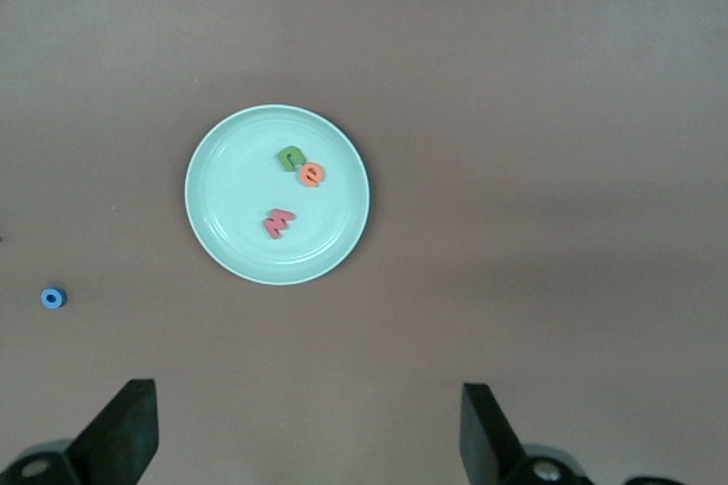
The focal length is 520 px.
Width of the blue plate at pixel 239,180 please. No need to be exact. 20 centimeters
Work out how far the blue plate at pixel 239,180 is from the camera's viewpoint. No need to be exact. 57 centimeters
